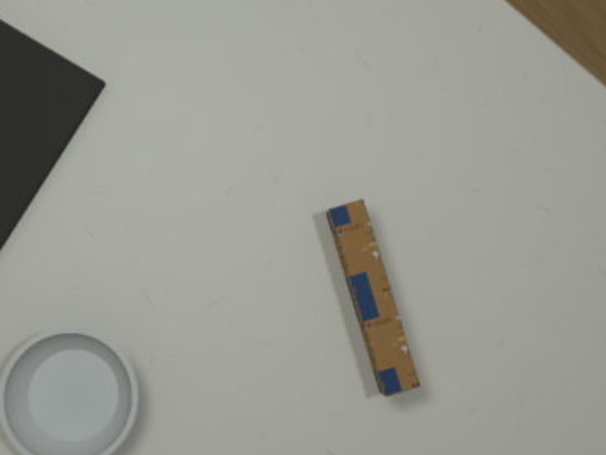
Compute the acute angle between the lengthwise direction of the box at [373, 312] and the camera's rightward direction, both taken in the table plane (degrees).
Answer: 73 degrees
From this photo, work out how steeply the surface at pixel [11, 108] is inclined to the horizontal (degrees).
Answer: 0 degrees
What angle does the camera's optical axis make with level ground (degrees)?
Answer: 85 degrees
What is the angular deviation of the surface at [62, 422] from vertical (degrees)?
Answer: 90 degrees
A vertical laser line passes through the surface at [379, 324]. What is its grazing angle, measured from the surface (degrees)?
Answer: 90 degrees
